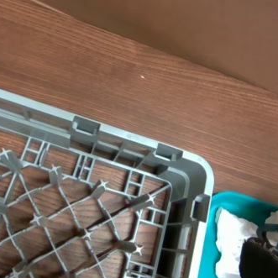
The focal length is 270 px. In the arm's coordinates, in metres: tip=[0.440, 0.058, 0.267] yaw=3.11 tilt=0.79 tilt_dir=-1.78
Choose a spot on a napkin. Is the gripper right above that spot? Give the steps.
Napkin: at (232, 243)
Spot straight below the gripper: (73, 243)
Error right in the image ≈ 0.212 m
Error up in the image ≈ 0.002 m
Image right, in the arm's axes = (cos(yaw), sin(yaw)) = (cos(3.11), sin(3.11)) = (-1.000, 0.032)
Image up, in the arm's axes = (-sin(yaw), cos(yaw)) = (-0.032, -1.000)
Move = error right × image right + error up × image up = 0.212 × (-1.000, 0.032) + 0.002 × (-0.032, -1.000) = (-0.212, 0.005) m
Goal = tip + move = (0.440, 0.058) + (-0.212, 0.005) = (0.228, 0.063) m
Distance to move = √((-0.212)² + 0.005²) = 0.212 m
Lined up (within 0.02 m)? 0.212 ≥ 0.02, so no
